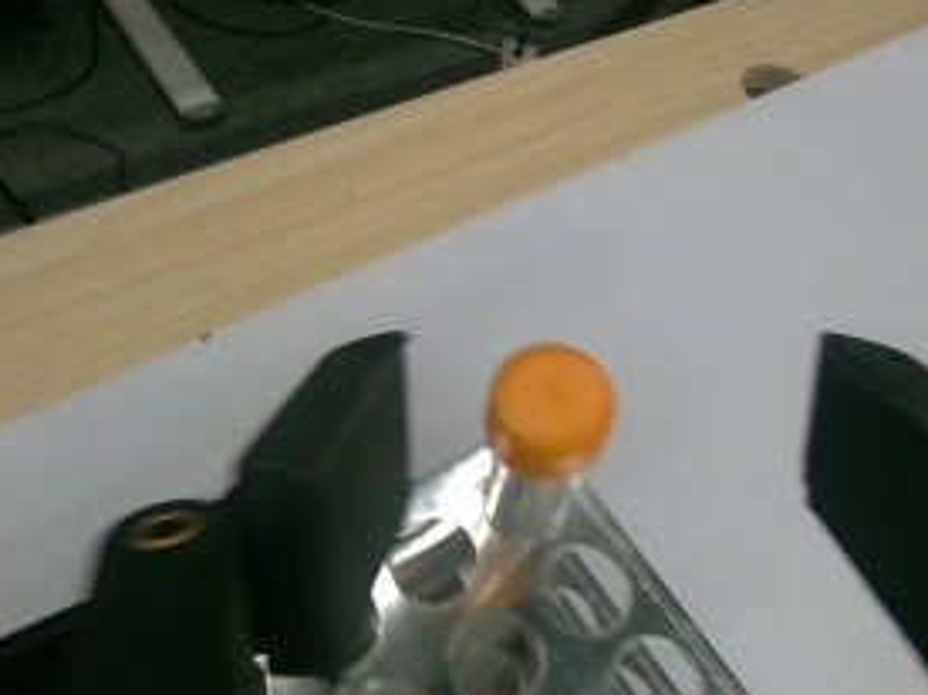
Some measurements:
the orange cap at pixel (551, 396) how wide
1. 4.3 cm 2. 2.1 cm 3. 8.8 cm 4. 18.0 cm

2.

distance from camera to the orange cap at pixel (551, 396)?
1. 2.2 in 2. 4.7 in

2.

